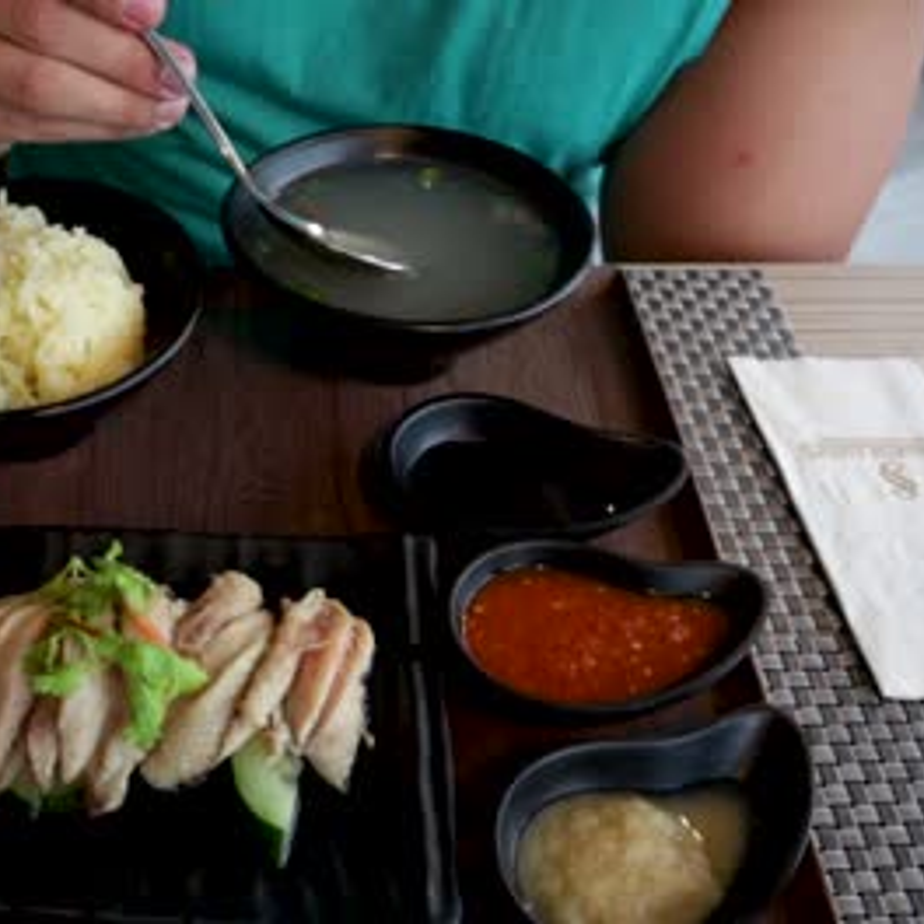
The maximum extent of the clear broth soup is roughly 9.8 centimeters.
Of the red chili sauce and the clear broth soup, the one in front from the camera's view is the red chili sauce.
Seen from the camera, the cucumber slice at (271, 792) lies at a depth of 47.6 centimeters.
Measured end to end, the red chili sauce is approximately 7.2 centimeters.
